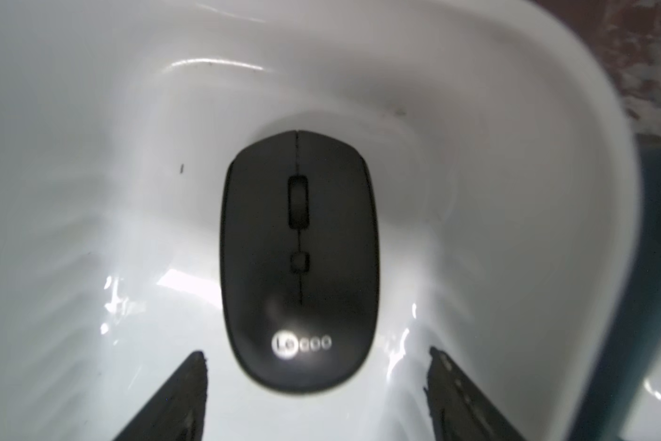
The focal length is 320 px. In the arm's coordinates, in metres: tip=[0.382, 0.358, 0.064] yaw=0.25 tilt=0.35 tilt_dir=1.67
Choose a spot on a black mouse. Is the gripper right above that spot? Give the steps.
Black mouse: at (300, 266)
Spot straight below the gripper: (318, 349)
Error right in the picture ≈ -0.006 m
Error up in the picture ≈ 0.026 m
Picture right, in the arm's axes = (cos(yaw), sin(yaw)) = (cos(0.25), sin(0.25)) = (0.969, 0.247)
Picture up, in the arm's axes = (-sin(yaw), cos(yaw)) = (-0.247, 0.969)
Move = error right * picture right + error up * picture up = -0.006 * (0.969, 0.247) + 0.026 * (-0.247, 0.969) = (-0.012, 0.024) m
Goal = tip + move = (0.382, 0.358) + (-0.012, 0.024) = (0.370, 0.382) m
Length of the move = sqrt((-0.012)^2 + 0.024^2) = 0.027 m
Lined up (within 0.02 m)? 0.027 >= 0.02, so no
